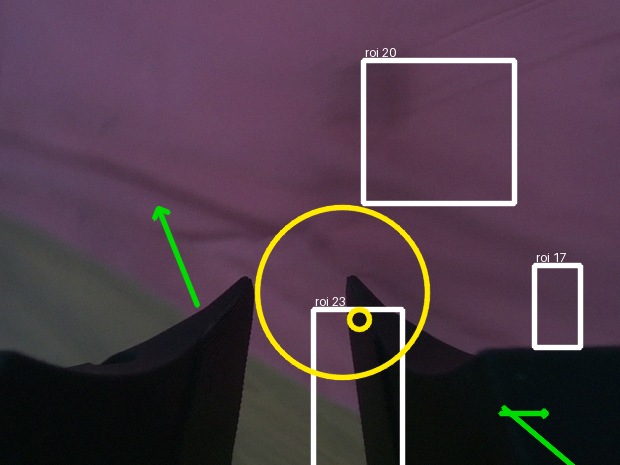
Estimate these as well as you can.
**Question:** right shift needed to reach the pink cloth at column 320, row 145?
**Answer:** yes

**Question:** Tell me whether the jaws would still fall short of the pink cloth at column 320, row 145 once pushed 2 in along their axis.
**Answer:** yes

